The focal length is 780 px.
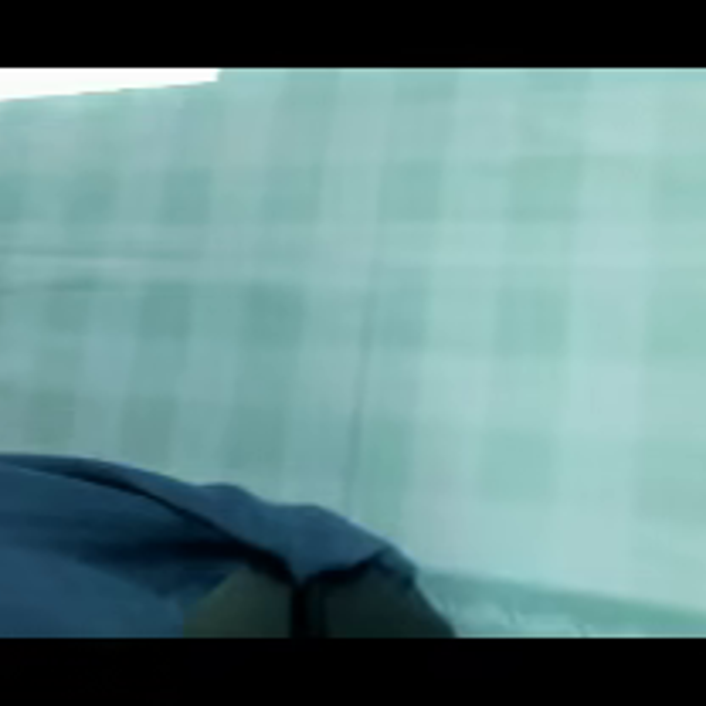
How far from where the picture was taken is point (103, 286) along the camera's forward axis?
0.53 m

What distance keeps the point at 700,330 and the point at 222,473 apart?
27.9 cm

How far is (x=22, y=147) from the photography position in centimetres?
58.3

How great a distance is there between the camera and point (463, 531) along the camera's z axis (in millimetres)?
423

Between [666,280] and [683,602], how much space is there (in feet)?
0.54

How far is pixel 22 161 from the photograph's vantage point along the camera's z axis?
58.0 cm

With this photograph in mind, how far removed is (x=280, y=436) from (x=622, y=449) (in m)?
0.19

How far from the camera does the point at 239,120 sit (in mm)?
532

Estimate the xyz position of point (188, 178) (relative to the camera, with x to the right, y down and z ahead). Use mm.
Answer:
(-113, -120, 532)

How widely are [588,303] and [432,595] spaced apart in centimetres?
18.0

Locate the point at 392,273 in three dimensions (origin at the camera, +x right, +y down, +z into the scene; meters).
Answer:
(0.023, -0.048, 0.474)

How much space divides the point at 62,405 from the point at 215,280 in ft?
0.46

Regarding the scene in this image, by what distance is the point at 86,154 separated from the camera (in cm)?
56.3

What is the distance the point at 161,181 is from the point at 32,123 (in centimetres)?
13.1

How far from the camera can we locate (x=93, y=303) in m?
0.53

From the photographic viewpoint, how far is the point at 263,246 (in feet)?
1.65

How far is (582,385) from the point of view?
42.6cm

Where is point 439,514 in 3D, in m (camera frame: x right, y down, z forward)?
(0.048, 0.089, 0.429)
